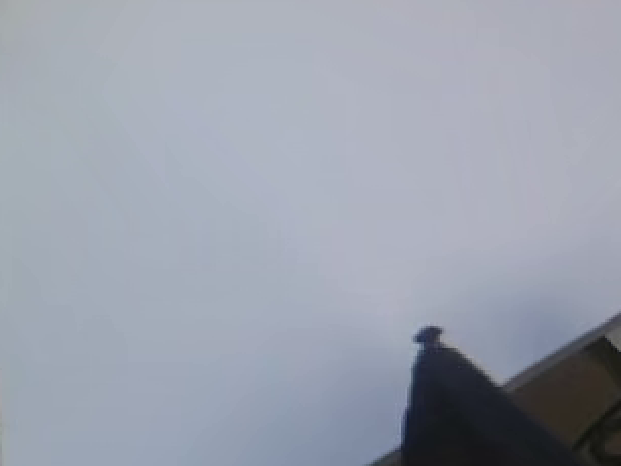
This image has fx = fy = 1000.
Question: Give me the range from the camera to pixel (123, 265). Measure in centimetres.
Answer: Looks like 40.7 centimetres.

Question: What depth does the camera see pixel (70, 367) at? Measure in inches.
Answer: I'd say 14.9 inches.

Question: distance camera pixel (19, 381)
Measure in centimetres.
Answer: Around 37.3 centimetres.

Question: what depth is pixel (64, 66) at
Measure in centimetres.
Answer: Roughly 46.6 centimetres from the viewpoint.

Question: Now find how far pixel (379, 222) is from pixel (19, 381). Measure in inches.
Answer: Approximately 6.5 inches.

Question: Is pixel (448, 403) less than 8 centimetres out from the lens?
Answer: No.

